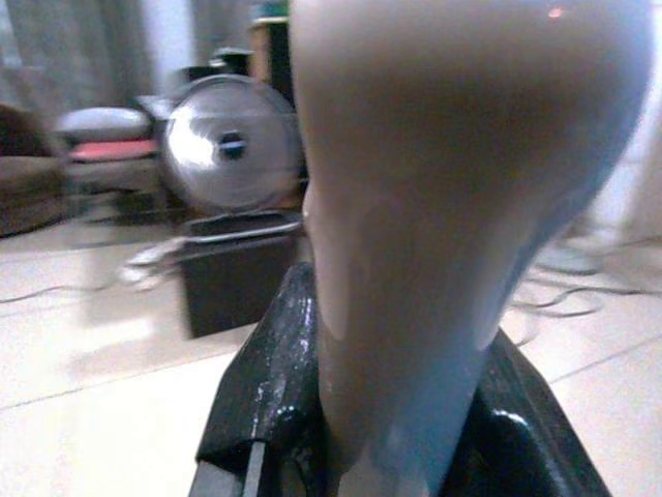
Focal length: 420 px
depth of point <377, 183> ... 5 cm.
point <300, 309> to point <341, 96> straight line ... 3 cm.
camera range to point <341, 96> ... 5 cm.
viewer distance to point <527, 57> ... 5 cm.
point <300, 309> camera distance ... 7 cm.
